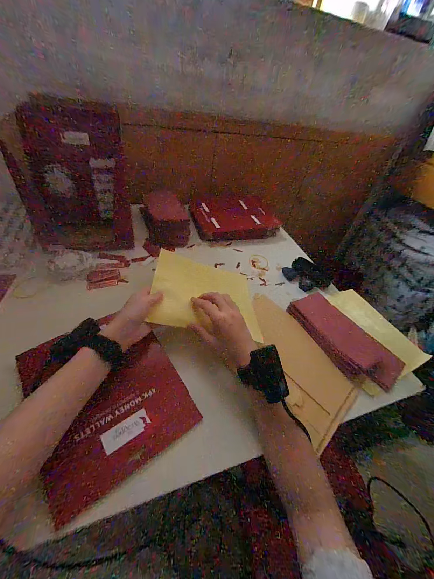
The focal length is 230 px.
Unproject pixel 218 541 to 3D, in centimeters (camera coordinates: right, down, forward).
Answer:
(0.1, 28.5, 26.1)

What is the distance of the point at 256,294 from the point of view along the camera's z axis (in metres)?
0.544

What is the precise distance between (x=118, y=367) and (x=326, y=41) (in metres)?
0.997

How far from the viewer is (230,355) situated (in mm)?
376

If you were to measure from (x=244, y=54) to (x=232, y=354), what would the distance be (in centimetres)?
76.7

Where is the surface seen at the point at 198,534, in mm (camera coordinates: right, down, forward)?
(-21, 281, 263)

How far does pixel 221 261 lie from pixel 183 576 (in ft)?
1.740

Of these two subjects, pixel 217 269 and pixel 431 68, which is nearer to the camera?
pixel 217 269

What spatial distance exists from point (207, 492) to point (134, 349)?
211mm

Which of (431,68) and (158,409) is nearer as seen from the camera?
(158,409)

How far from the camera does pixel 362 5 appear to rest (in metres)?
0.656

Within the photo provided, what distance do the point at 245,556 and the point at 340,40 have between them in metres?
1.158

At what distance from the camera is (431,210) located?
3.117 ft

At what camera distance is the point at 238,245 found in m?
0.677

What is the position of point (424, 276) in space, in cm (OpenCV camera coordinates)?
(88.8, -5.8, 98.2)

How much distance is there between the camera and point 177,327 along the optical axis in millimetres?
391

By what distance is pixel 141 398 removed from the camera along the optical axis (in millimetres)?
340

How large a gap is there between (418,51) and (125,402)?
1.354 meters

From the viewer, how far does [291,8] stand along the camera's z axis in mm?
588

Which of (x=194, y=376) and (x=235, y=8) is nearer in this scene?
(x=194, y=376)

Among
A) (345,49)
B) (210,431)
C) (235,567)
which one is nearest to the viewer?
(235,567)

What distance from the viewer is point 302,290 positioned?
1.905ft

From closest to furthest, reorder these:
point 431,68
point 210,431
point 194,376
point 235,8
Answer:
point 210,431 < point 194,376 < point 235,8 < point 431,68
